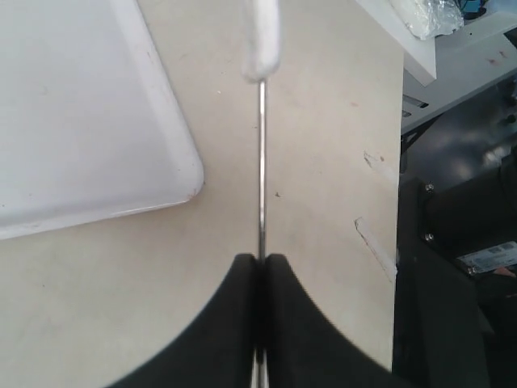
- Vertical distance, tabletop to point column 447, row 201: 53 mm.
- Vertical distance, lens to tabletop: 247 mm.
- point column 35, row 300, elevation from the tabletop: 0 mm.
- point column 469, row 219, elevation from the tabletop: 67 mm.
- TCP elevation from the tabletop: 150 mm.
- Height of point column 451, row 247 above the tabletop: 34 mm.
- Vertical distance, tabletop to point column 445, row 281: 19 mm.
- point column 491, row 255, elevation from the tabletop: 55 mm.
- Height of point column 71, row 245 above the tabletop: 0 mm.
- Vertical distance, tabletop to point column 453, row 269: 22 mm.
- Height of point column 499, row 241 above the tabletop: 76 mm.
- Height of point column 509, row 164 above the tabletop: 118 mm.
